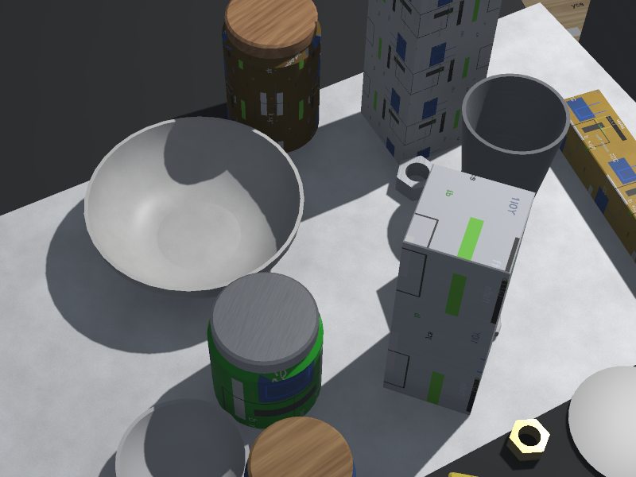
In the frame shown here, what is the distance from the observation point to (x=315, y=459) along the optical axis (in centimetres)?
69.1

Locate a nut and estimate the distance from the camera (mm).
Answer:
(413,169), 943 mm

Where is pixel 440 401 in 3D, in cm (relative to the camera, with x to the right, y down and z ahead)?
(9.0, 12.0, 81.8)

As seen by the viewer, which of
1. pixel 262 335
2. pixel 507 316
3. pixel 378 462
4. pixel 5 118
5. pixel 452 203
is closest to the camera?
pixel 452 203

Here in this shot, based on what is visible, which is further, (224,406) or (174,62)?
(174,62)

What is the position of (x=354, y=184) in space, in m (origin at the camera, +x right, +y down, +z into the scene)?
(0.031, -0.046, 0.943)

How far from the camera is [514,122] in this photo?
0.905 meters

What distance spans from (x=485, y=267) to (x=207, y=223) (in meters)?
0.311

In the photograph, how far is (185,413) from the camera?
79.6cm

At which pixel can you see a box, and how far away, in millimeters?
[453,285], 695 millimeters

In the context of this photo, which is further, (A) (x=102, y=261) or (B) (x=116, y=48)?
(B) (x=116, y=48)

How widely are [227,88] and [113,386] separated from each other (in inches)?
10.44

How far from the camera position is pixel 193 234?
35.65 inches

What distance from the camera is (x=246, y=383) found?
751 mm

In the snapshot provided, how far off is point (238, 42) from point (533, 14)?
0.344m

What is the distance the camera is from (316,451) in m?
0.695

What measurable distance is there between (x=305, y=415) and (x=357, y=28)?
408 millimetres

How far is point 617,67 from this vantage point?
59.84 inches

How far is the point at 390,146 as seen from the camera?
95.7 cm
